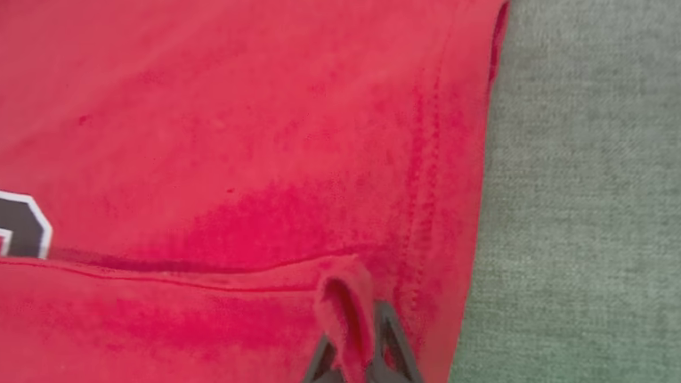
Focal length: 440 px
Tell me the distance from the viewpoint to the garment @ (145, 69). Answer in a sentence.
Seen from the camera, the garment @ (145, 69) lies at a depth of 16.0cm.
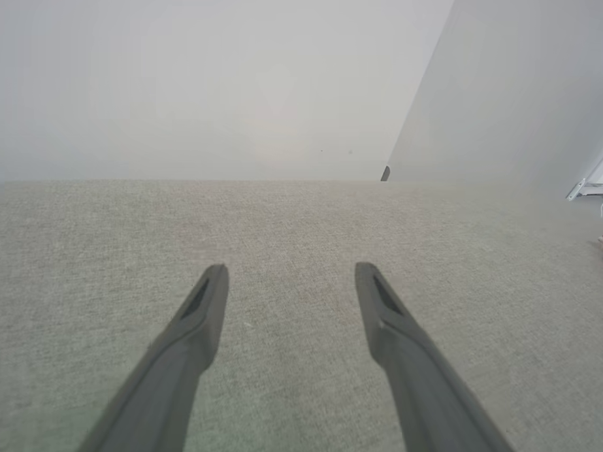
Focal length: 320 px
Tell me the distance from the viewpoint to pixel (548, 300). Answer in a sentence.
Seen from the camera, pixel (548, 300) lies at a depth of 24.1cm.
